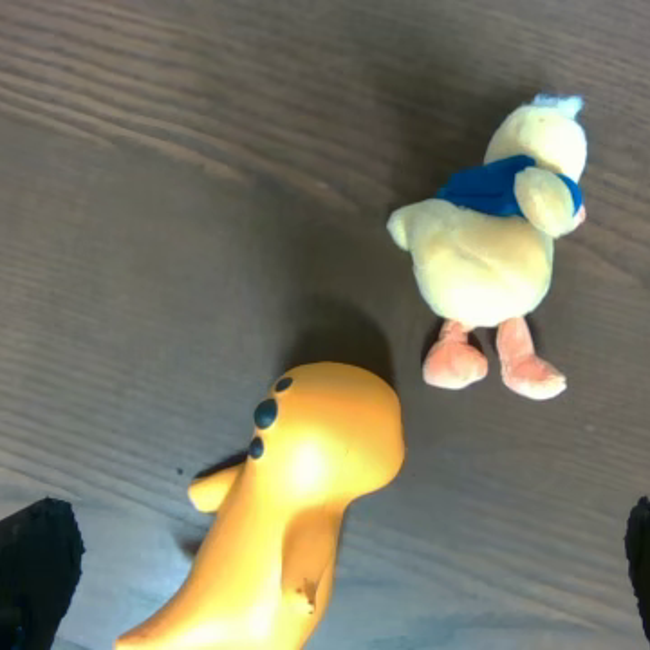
Q1. sideways move needed to align with the fuzzy cloth duck seen at (477, 233)? I need it in cm.
A1. Right by 5.7 centimetres.

Q2. sideways move needed to align with the orange toy seen at (325, 452)? I need it in cm.
A2. Left by 0.9 centimetres.

Q3. find the forward offset of the orange toy seen at (325, 452) from the fingertips along the approach axis
I need it in cm.
A3. About 12.2 centimetres.

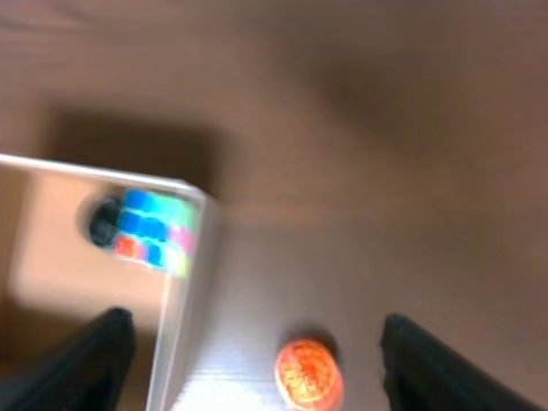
Q4. sideways move needed to align with the orange toy seen at (307, 370)? I need it in cm.
A4. Right by 4.5 centimetres.

Q5. find the forward offset of the orange toy seen at (307, 370) from the fingertips along the approach axis
I need it in cm.
A5. About 15.9 centimetres.

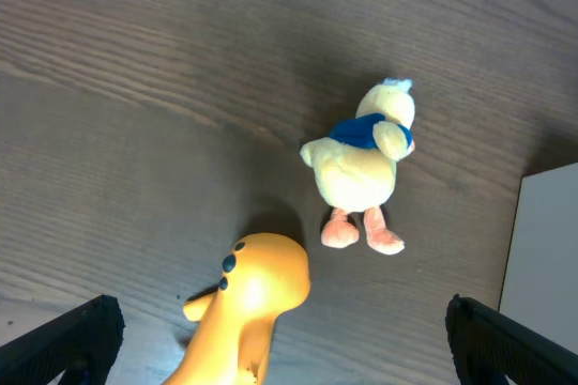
Q6. sideways move needed to align with the orange toy seen at (264, 283)? I need it in cm.
A6. Left by 1.1 centimetres.

Q7. find the forward offset of the fuzzy cloth duck seen at (353, 158) from the fingertips along the approach axis
I need it in cm.
A7. About 17.6 centimetres.

